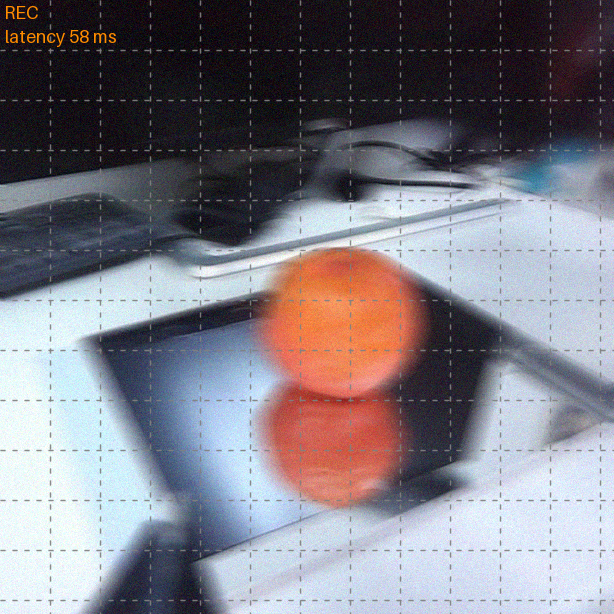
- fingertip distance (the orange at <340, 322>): 18.0cm
